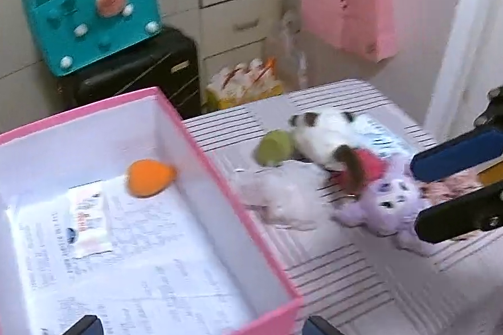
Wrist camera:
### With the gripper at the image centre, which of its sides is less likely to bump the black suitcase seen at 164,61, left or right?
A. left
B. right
B. right

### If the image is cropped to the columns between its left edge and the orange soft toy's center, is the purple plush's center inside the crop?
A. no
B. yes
A. no

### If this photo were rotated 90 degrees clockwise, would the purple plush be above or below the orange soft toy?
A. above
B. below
B. below

